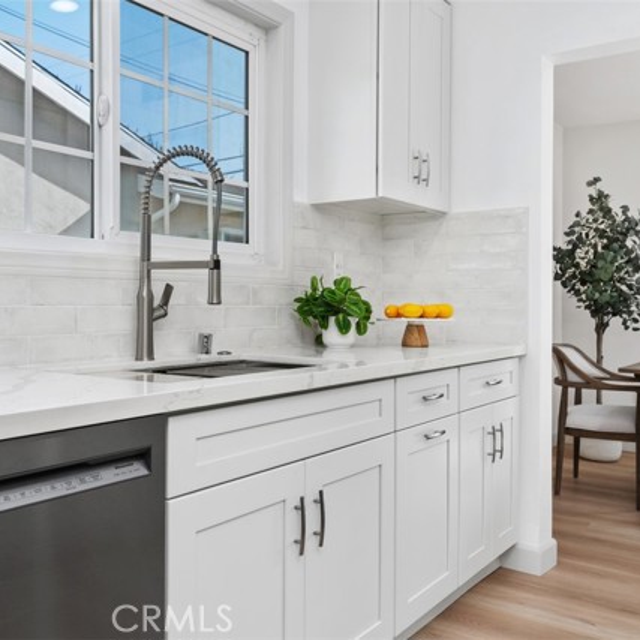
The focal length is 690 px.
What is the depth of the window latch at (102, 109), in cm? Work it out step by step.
Edges: (103, 95), (101, 126)
Physical size ≈ 9.3 cm
Size in the image = √((103 - 101)² + (126 - 95)²) = 31 px
Depth = focal length · physical size / size in the image = 690 · 9.3 / 31 = 207.0 cm
